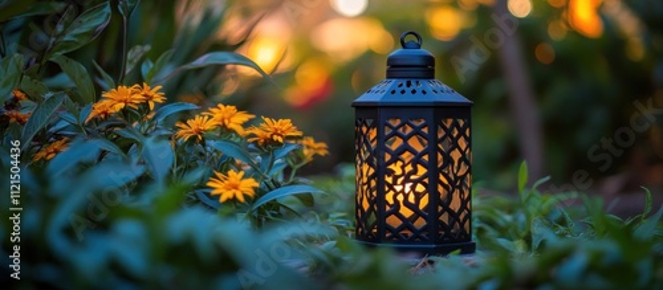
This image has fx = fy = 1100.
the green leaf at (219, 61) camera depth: 1.3 m
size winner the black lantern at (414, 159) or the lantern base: The black lantern
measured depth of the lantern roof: 1.2 m
